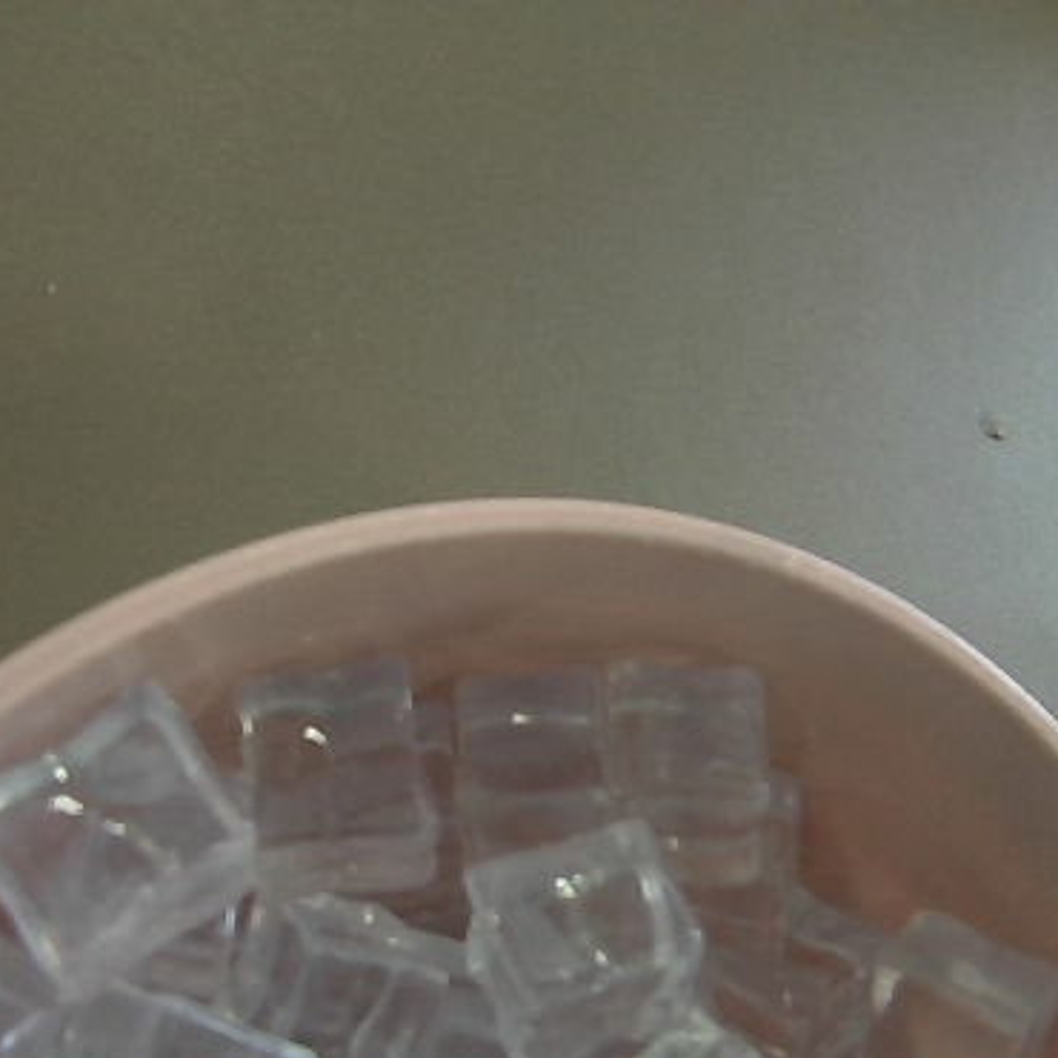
Q1. how wide is the ice at (x=107, y=842), more than 5.3 cm?
A1. no

Q2. How far is the ice at (x=107, y=842) from me, looking through this camera?
A2. 13.9 cm

